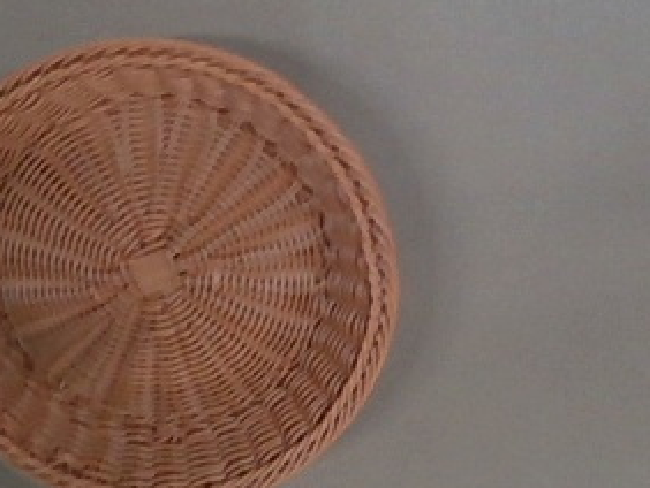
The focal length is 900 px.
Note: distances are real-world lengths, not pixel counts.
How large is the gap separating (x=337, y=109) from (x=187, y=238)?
0.122 meters

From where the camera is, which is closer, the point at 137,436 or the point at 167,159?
the point at 167,159

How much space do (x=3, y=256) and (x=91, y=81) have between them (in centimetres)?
13.4

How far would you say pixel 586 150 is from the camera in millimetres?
562

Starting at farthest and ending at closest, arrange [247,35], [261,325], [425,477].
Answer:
[425,477]
[261,325]
[247,35]

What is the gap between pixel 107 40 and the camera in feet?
1.744

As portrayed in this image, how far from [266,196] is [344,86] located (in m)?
0.082

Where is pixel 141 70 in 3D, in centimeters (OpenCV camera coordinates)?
(-10.5, -10.0, 50.2)

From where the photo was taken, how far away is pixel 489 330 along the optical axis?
590 mm

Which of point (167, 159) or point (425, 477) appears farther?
point (425, 477)

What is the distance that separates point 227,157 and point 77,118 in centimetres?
9.4

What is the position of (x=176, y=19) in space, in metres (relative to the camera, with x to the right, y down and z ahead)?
(-0.090, -0.135, 0.528)

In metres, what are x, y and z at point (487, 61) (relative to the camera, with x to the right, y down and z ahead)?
(0.096, -0.110, 0.544)

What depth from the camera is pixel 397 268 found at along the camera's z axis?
22.68 inches

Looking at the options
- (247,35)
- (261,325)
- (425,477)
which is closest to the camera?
(247,35)

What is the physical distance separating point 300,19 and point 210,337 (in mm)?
207

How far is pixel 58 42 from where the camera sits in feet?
1.734

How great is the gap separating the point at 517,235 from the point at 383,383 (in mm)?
128

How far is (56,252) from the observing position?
21.85 inches

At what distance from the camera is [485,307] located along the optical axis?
0.586 metres

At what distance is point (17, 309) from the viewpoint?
1.849 ft

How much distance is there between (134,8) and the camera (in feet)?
1.723

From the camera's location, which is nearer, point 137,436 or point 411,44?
point 411,44
